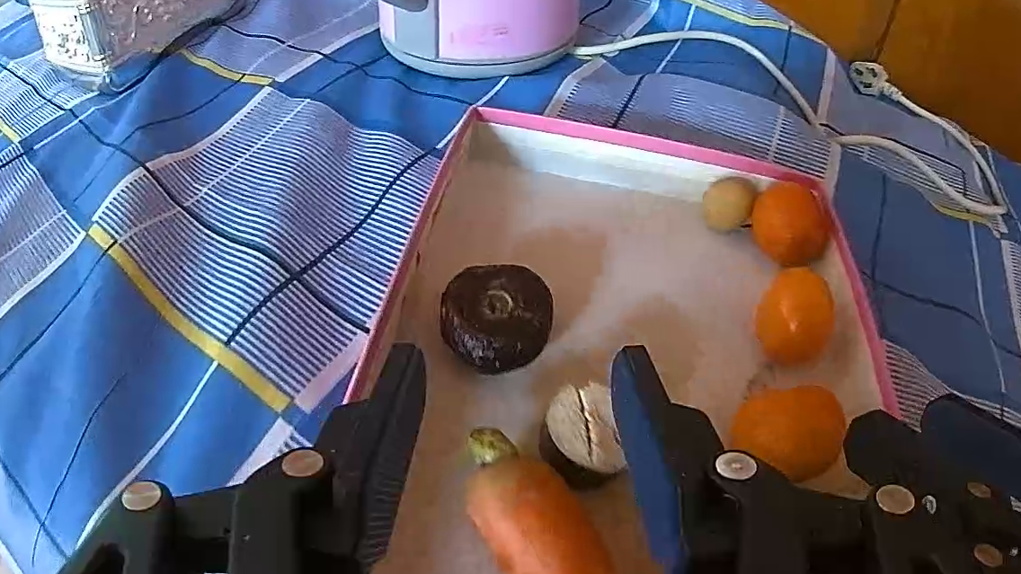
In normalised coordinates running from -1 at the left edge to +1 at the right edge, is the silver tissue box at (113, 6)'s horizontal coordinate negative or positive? Negative.
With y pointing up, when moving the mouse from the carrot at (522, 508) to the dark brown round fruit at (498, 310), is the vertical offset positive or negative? Positive.
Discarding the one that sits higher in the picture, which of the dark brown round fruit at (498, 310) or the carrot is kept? The carrot.
